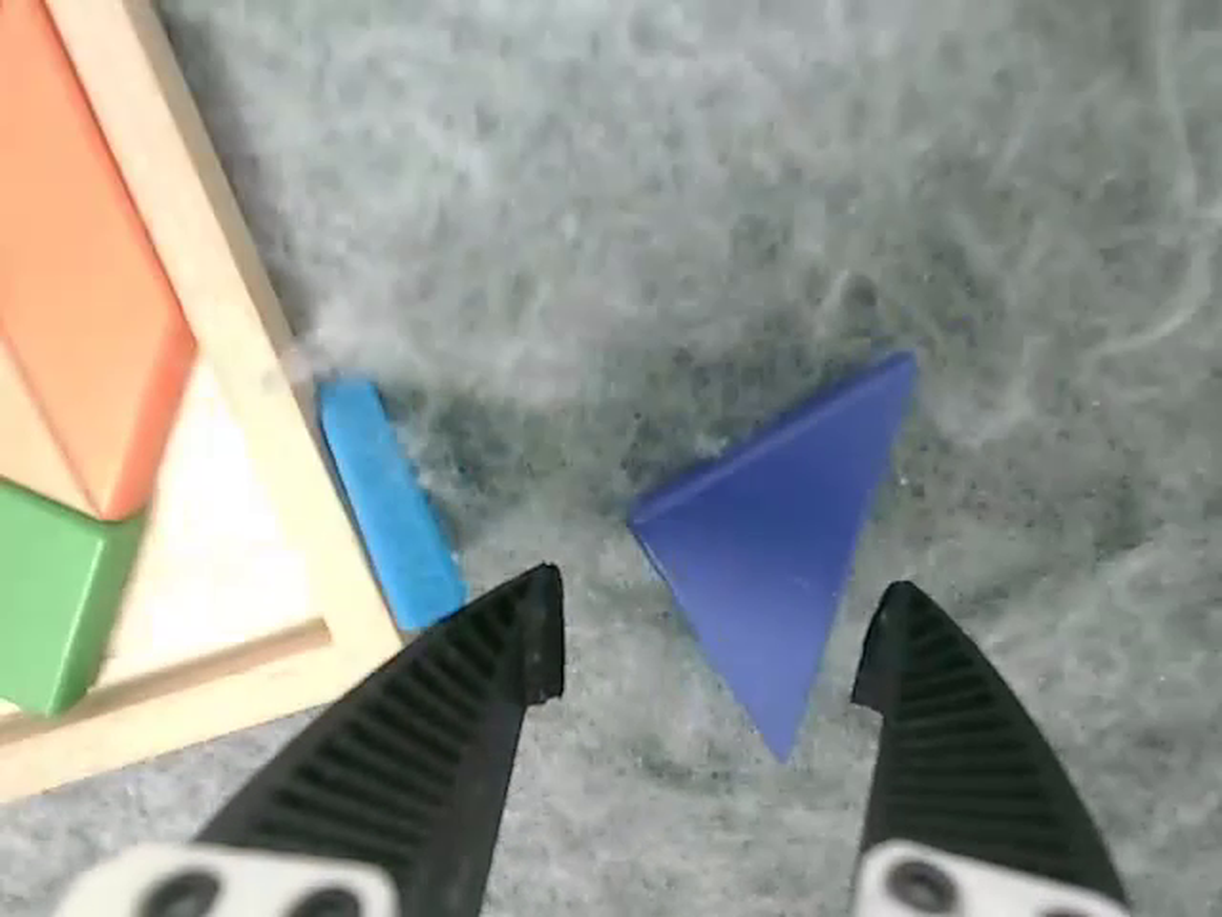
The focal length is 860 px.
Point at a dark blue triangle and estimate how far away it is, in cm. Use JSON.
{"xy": [753, 533], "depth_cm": 13.2}
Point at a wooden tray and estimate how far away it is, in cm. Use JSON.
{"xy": [252, 619], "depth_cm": 14.2}
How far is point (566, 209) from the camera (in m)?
0.126
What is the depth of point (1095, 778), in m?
0.144
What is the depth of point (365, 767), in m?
0.088
